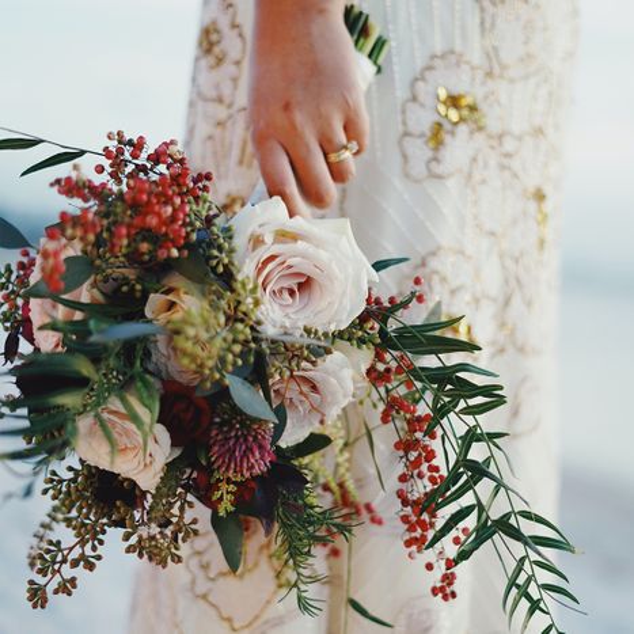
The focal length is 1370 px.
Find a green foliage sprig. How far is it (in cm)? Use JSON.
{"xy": [304, 541], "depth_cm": 90.9}
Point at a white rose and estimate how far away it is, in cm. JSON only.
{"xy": [302, 268], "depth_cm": 82.0}
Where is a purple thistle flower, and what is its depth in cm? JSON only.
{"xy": [240, 448], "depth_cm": 81.8}
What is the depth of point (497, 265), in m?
1.110
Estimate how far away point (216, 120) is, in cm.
110.5
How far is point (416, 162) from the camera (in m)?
1.056
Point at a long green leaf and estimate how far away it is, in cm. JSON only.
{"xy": [429, 344], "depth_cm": 88.1}
